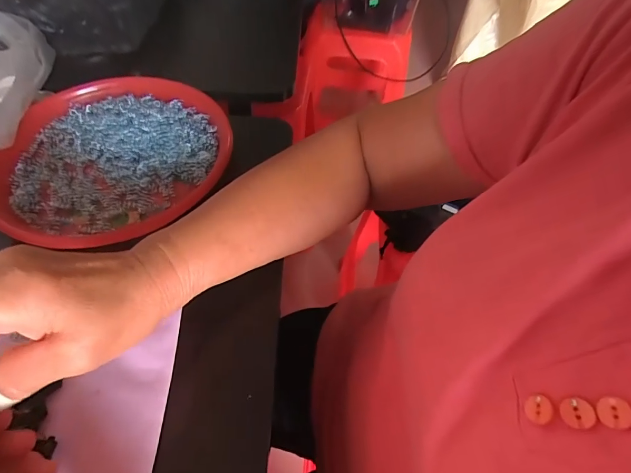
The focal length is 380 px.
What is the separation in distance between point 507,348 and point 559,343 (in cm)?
2.2

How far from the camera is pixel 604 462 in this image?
0.157 meters

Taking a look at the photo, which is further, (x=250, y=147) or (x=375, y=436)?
(x=250, y=147)

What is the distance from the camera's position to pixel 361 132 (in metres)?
0.319

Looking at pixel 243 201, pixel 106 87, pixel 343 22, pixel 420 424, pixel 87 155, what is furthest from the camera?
pixel 343 22

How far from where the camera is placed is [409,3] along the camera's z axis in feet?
3.814

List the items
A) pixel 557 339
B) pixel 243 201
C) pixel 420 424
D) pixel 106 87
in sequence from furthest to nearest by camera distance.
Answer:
pixel 106 87 > pixel 243 201 > pixel 420 424 > pixel 557 339

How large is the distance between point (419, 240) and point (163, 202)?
1.527 ft

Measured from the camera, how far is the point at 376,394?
298 millimetres

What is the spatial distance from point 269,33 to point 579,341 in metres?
1.045

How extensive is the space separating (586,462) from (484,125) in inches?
7.23

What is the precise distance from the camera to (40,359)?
17.2cm

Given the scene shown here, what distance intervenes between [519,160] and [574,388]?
0.129 metres

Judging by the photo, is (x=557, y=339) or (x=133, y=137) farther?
(x=133, y=137)

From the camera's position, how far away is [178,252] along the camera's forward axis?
0.234 meters

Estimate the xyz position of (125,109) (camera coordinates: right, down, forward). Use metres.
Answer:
(-0.211, -0.141, 0.400)

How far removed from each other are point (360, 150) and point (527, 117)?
12.4 centimetres

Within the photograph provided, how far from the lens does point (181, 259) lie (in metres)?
0.232

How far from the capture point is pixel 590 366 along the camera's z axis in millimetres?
173

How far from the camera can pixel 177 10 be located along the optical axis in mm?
768

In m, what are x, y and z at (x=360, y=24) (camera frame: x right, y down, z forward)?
(0.142, -0.695, 1.250)

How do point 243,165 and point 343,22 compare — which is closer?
point 243,165

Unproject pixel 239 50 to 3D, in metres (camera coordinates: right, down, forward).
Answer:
(-0.210, -0.509, 1.014)
